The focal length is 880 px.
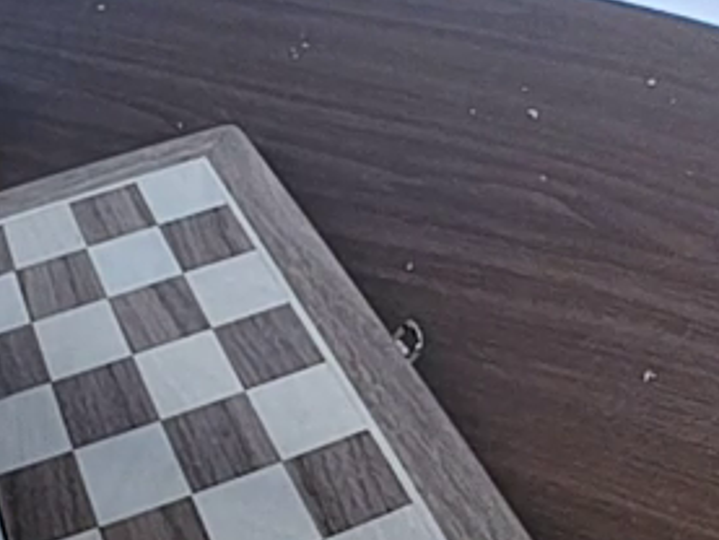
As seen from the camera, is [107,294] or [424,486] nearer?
[424,486]

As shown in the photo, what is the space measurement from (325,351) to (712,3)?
42.5 centimetres

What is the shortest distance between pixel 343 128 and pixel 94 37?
0.596 feet

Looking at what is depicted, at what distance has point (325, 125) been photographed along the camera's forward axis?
43.8 cm

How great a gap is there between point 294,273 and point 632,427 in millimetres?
138

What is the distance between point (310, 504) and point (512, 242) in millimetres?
169

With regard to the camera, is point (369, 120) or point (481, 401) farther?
point (369, 120)

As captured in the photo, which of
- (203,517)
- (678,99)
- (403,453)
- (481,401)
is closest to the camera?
(203,517)

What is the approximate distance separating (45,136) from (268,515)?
0.263m

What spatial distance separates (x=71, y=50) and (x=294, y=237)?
0.795 ft

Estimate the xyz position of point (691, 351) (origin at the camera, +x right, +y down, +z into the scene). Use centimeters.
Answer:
(13.5, 3.1, 33.9)

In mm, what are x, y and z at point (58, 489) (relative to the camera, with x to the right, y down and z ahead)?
(-92, 68, 254)

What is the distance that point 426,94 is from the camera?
462 millimetres

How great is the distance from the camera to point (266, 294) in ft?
1.046

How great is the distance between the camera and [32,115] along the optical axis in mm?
443

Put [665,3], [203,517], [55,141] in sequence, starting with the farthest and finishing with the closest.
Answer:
[665,3]
[55,141]
[203,517]

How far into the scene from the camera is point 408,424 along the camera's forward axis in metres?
0.280

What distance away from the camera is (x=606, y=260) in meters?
0.374

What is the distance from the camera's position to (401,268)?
0.366 metres

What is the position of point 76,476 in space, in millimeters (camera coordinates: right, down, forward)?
(-87, 64, 258)

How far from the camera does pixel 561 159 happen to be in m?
0.425

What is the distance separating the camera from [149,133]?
1.419 ft

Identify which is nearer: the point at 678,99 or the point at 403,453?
the point at 403,453
